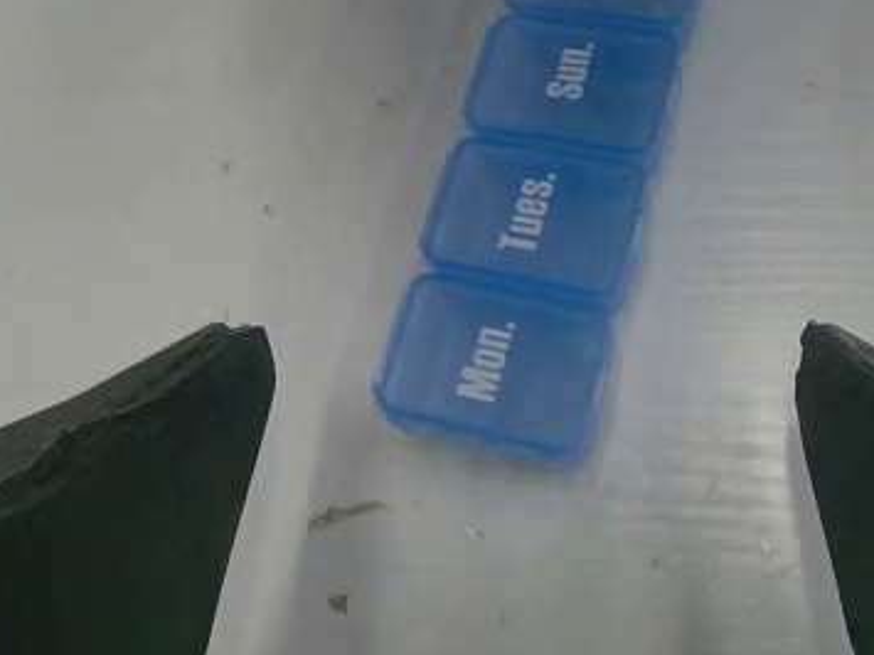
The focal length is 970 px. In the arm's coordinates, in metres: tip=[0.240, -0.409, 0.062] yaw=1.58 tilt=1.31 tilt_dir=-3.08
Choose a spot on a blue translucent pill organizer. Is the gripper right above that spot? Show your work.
Blue translucent pill organizer: at (488, 370)
Where the gripper would land: (550, 382)
Offset right in the picture ≈ -0.011 m
Offset up in the picture ≈ 0.003 m
Picture right, in the arm's axes = (cos(yaw), sin(yaw)) = (cos(1.58), sin(1.58)) = (-0.009, 1.000)
Picture up, in the arm's axes = (-sin(yaw), cos(yaw)) = (-1.000, -0.009)
Move = offset right · picture right + offset up · picture up = -0.011 · (-0.009, 1.000) + 0.003 · (-1.000, -0.009) = (-0.003, -0.011) m
Goal = tip + move = (0.240, -0.409) + (-0.003, -0.011) = (0.237, -0.420) m
Length of the move = √((-0.003)² + (-0.011)²) = 0.011 m
Lined up (within 0.02 m)? 0.011 < 0.02, so yes
